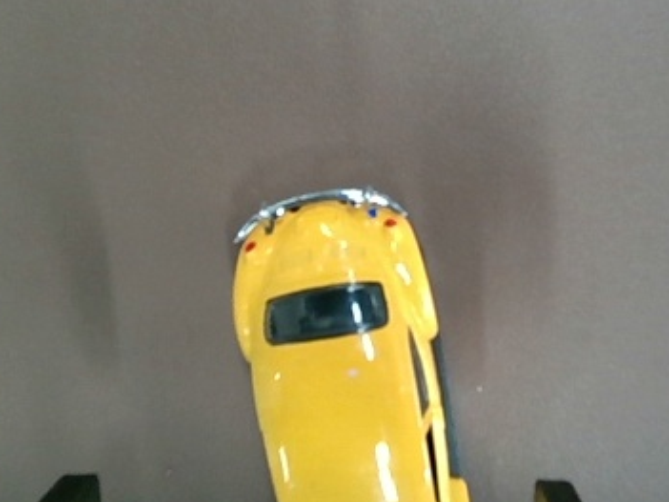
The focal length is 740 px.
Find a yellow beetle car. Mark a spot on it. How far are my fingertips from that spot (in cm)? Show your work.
Where the fingertips would meet: pixel (323, 497), depth: about 16.4 cm
Yellow beetle car: pixel (332, 292), depth: about 16.0 cm
Forward = object depth - fingertip depth = 16.0 - 16.4 = -0.4 cm
Right of the fingertips: about 0.2 cm
Down from the fingertips: about -4.6 cm
Straight-line distance = sqrt(forward^2 + right^2 + down^2) = sqrt((-0.4)^2 + 0.2^2 + (-4.6)^2) = 4.6 cm
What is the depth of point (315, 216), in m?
0.17
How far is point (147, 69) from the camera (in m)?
0.18
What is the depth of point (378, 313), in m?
0.16
